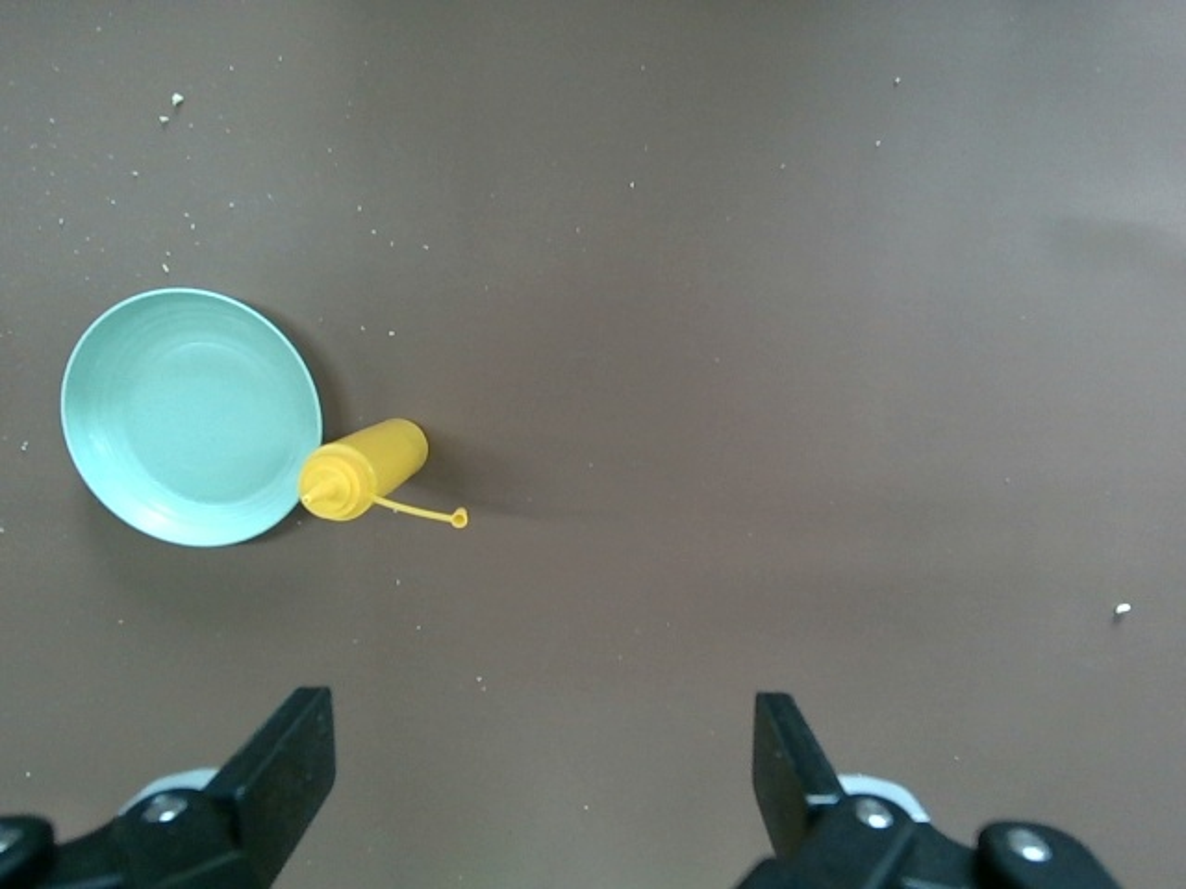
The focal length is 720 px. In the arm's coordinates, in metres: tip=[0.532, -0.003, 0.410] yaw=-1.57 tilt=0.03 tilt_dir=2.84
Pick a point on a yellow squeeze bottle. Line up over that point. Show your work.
Yellow squeeze bottle: at (353, 473)
Where the gripper would land: (583, 449)
Offset right in the picture ~ -0.133 m
Offset up in the picture ~ 0.010 m (measured parallel to the ground, though from here the point appears below the landing spot)
Picture right, in the arm's axes = (cos(yaw), sin(yaw)) = (cos(-1.57), sin(-1.57)) = (0.001, -1.000)
Picture up, in the arm's axes = (-sin(yaw), cos(yaw)) = (1.000, 0.001)
Move = offset right * picture right + offset up * picture up = -0.133 * (0.001, -1.000) + 0.010 * (1.000, 0.001) = (0.010, 0.133) m
Goal = tip + move = (0.532, -0.003) + (0.010, 0.133) = (0.542, 0.130) m
Length of the move = sqrt(0.010**2 + 0.133**2) = 0.133 m
Lined up before the move (within 0.02 m)? 0.133 >= 0.02, so no
